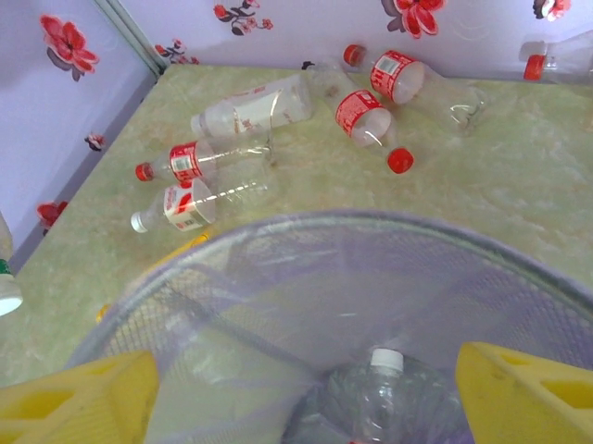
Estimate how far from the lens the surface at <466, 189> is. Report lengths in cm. 44.4 centimetres or so.
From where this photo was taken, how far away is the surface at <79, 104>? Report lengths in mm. Looks like 735 millimetres.
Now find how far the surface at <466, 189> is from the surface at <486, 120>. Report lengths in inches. Roughly 4.4 inches.
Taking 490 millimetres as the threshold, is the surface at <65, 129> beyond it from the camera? Yes.
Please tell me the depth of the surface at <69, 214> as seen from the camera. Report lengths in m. Around 0.676 metres.
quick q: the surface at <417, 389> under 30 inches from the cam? Yes.
